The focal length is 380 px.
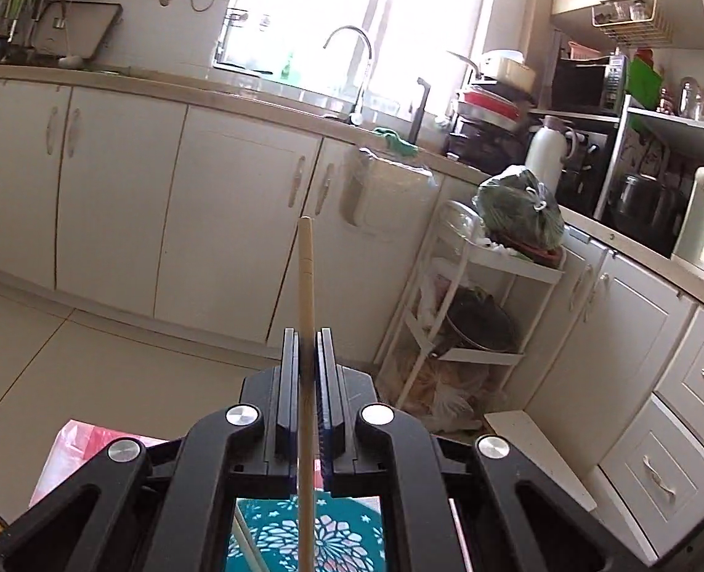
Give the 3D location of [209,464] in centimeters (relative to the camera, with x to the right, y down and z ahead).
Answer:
(-2.6, 3.6, 6.5)

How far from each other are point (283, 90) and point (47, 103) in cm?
90.1

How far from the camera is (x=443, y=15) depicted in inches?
53.79

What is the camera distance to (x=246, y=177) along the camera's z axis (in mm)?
945

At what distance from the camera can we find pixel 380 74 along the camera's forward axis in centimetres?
144.2

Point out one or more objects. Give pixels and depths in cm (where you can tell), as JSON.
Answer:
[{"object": "open blue basket", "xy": [340, 551], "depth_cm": 20.3}, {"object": "single chopstick", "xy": [306, 311]}]

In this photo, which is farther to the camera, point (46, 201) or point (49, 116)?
point (46, 201)

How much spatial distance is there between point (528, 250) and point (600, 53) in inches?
41.79

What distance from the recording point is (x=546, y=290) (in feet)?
3.377

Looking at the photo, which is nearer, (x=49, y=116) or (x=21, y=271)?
(x=49, y=116)

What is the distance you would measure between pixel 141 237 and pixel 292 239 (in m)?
0.443

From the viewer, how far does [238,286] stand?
3.541 feet

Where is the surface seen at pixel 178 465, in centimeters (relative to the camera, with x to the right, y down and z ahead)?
(-3.2, 3.6, 6.3)

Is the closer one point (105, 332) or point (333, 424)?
point (333, 424)

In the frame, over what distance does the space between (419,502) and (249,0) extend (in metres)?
1.687

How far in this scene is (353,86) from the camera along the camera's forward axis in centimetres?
142.1

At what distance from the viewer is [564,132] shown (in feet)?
3.587

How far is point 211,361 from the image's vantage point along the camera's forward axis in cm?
112.0
